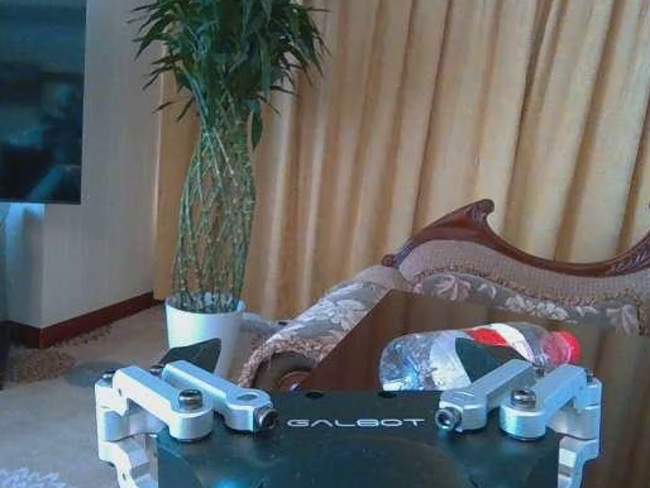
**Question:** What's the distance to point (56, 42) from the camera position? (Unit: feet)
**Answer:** Approx. 6.0 feet

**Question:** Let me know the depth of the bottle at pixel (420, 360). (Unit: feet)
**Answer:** Approx. 1.2 feet

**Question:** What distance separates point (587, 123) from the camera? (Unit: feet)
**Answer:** Approx. 7.0 feet

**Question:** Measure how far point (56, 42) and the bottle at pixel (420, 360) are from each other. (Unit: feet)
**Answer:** Approx. 6.6 feet

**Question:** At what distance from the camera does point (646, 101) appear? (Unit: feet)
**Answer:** Approx. 6.7 feet

